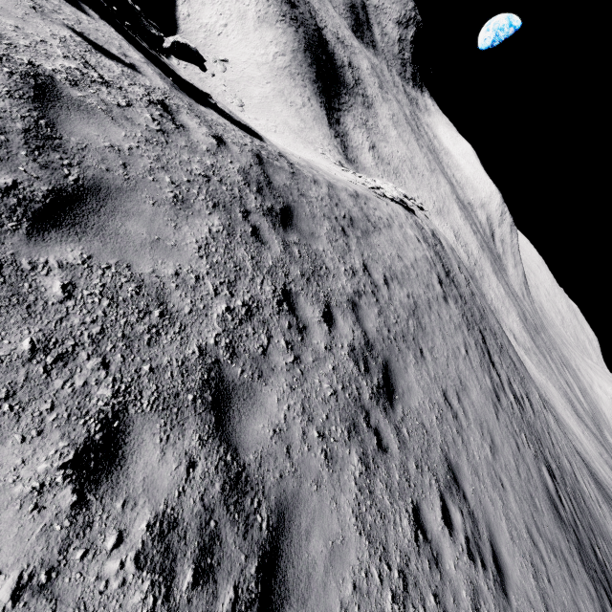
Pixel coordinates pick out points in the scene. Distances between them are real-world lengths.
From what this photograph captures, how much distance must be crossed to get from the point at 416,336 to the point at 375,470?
5063mm

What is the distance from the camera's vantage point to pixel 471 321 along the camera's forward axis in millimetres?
16609

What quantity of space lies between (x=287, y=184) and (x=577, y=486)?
21.5m

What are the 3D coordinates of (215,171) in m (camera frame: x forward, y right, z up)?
(5.38, -1.59, 2.36)

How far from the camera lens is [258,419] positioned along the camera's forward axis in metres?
3.56

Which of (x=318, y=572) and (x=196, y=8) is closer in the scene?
(x=318, y=572)

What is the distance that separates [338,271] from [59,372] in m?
5.67

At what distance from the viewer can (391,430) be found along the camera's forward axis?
18.2ft

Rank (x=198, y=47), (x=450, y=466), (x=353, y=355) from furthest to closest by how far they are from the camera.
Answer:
(x=198, y=47) → (x=450, y=466) → (x=353, y=355)

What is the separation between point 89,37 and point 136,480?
7344mm

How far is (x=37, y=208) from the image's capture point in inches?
113

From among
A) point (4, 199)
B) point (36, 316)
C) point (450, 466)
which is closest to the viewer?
point (36, 316)

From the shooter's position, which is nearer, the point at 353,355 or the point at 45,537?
the point at 45,537

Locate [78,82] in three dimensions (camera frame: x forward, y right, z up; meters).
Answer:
(4.16, -3.08, 3.03)

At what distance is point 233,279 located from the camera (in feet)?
14.4

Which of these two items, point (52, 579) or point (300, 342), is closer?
point (52, 579)

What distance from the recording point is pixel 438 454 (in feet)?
21.1

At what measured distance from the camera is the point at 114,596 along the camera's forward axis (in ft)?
6.73

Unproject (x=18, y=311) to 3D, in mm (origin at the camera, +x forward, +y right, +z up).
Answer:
(2404, -2258, -41)

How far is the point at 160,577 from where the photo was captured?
2.27 metres

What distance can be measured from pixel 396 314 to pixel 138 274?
685cm

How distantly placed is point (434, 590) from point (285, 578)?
2892mm

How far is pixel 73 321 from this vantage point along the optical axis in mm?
2646
